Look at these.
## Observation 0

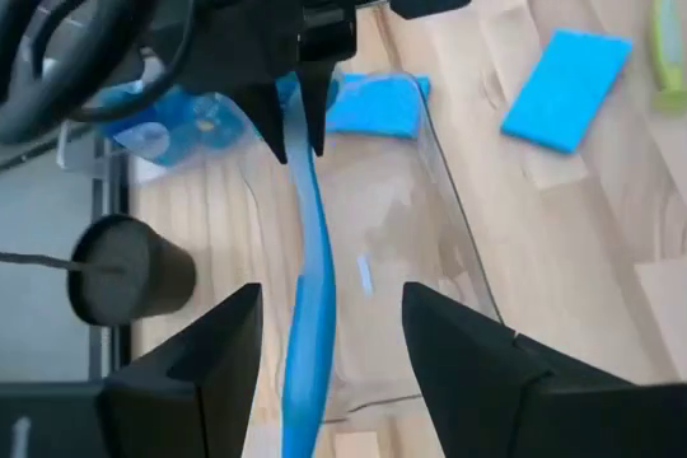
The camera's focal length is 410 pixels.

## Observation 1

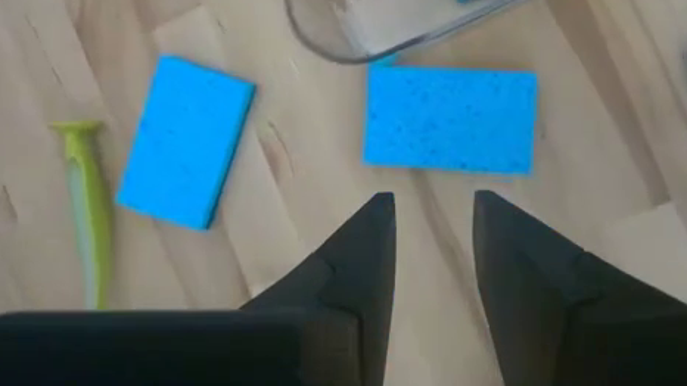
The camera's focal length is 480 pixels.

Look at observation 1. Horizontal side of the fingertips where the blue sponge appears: left
